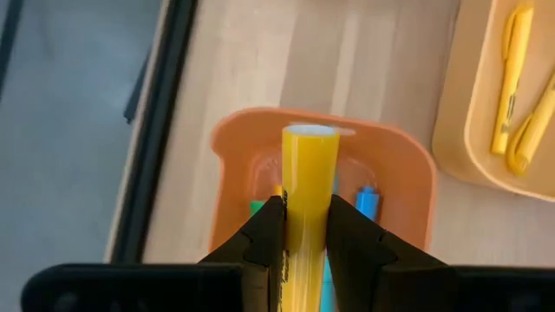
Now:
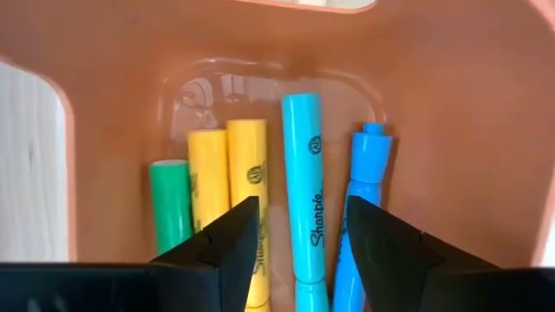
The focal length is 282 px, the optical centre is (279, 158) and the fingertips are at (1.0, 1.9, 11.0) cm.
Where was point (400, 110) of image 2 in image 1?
[383, 182]
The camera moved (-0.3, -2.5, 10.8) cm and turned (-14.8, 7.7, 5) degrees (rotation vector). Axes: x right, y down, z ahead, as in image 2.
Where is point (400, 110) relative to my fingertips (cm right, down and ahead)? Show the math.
Same point in image 1: (383, 182)
Lens distortion: small
Corrected for the turn = (383, 182) rotated by (14.8, -7.7, -5) degrees = (341, 102)
Parallax in x = 341 - 400 = -59 px
Pixels from centre = 341 - 279 = 62 px
Depth = (focal length * move right - pixels from centre * move ahead) / parallax = (282 * (-0.3) - 62 * 10.8) / (-59) = (-84.6 - 669.6) / (-59) = -754.2 / (-59) = 12.8 cm
Right of the camera = (x - centre x) * depth / focal length = (400 - 279) * 12.8 / 282 = 5.5 cm
Down from the camera = (y - centre y) * depth / focal length = (110 - 158) * 12.8 / 282 = -2.2 cm
Offset = (right, down, depth) - fingertips = (5.5, -2.2, 12.8) - (1.0, 1.9, 11.0) = (4.5, -4.1, 1.8) cm
Between the fingers? no
